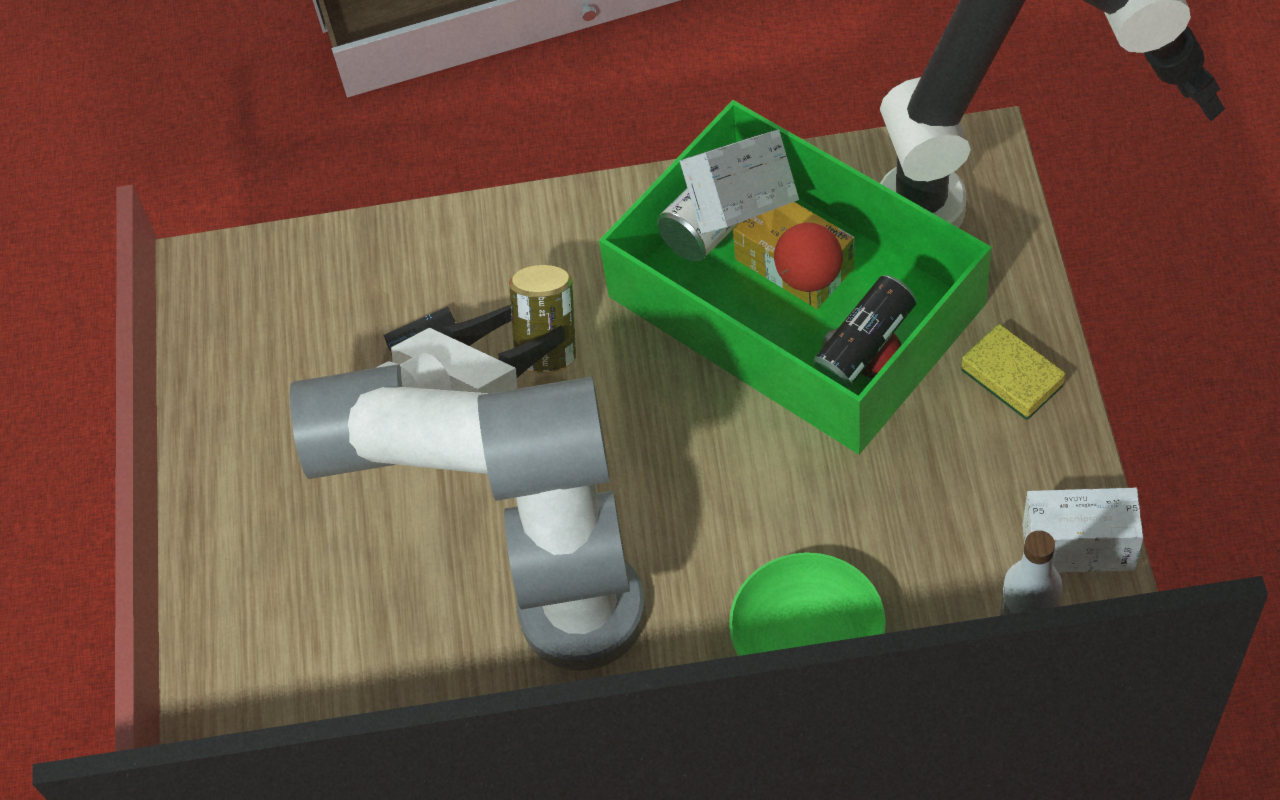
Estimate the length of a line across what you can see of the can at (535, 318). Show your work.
Actual size ~ 7.1 cm
Endpoints: (512, 320), (573, 317)
Size in the image = sqrt((573 - 512)**2 + (320 - 317)**2) = 61 px
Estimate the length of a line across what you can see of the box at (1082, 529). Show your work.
Actual size ~ 9.5 cm
Endpoints: (1081, 489), (1084, 571)
Size in the image = sqrt((1084 - 1081)**2 + (571 - 489)**2) = 82 px
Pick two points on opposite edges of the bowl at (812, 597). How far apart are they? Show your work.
Actual size ~ 15.9 cm
Endpoints: (731, 610), (874, 588)
Size in the image = sqrt((874 - 731)**2 + (610 - 588)**2) = 145 px
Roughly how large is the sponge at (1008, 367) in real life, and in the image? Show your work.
Actual size ~ 10.7 cm
Endpoints: (977, 344), (1049, 398)
Size in the image = sqrt((1049 - 977)**2 + (398 - 344)**2) = 90 px
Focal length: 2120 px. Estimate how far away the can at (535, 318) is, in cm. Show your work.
Distance from the camera = focal length * actual size / size in the image = 2120 * 7.1 / 61 = 246.8 cm
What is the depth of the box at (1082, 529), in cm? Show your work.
Distance from the camera = focal length * actual size / size in the image = 2120 * 9.5 / 82 = 245.6 cm
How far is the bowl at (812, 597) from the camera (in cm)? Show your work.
Distance from the camera = focal length * actual size / size in the image = 2120 * 15.9 / 145 = 232.5 cm
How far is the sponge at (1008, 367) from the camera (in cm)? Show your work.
Distance from the camera = focal length * actual size / size in the image = 2120 * 10.7 / 90 = 252.0 cm
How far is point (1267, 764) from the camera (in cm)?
290.0
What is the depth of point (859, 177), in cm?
253.5
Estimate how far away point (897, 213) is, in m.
2.537
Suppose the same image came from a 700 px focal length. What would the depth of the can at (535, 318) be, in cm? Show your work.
Distance from the camera = focal length * actual size / size in the image = 700 * 7.1 / 61 = 81.5 cm
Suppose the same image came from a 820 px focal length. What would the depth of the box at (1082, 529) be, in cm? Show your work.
Distance from the camera = focal length * actual size / size in the image = 820 * 9.5 / 82 = 95.0 cm
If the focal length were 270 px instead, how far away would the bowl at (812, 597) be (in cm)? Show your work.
Distance from the camera = focal length * actual size / size in the image = 270 * 15.9 / 145 = 29.6 cm
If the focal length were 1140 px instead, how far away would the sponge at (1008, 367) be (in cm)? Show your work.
Distance from the camera = focal length * actual size / size in the image = 1140 * 10.7 / 90 = 135.5 cm
